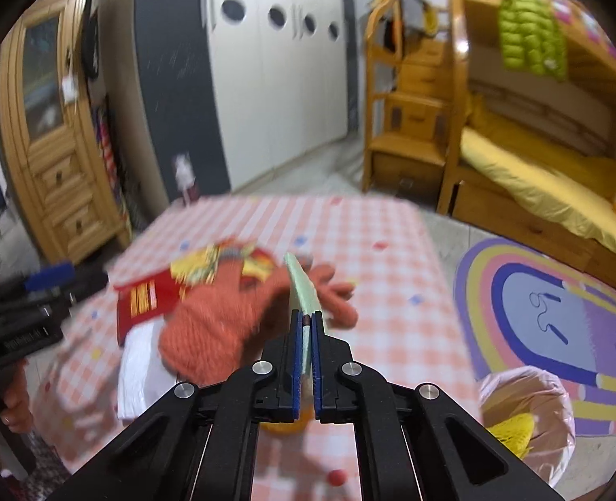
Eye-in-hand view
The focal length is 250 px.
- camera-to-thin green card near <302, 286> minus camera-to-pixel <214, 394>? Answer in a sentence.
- The camera's distance to the thin green card near <302, 286> is greater than its distance to pixel <214, 394> by 6.5 centimeters.
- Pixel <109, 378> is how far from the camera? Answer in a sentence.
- Seen from the camera, pixel <109, 378> lies at a depth of 16.1 centimeters.
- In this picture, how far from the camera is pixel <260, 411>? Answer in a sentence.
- As far as I can tell, pixel <260, 411> is 6.4 centimeters from the camera.
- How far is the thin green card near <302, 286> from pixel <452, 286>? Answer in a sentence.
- distance from the thin green card near <302, 286> to pixel <452, 286> is roughly 84.2 centimeters
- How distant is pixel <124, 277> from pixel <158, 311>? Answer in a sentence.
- In the real scene, pixel <158, 311> and pixel <124, 277> are separated by 13.2 centimeters, point to point.
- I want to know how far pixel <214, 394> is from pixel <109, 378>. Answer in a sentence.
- The distance of pixel <214, 394> from pixel <109, 378> is about 19.9 centimeters.
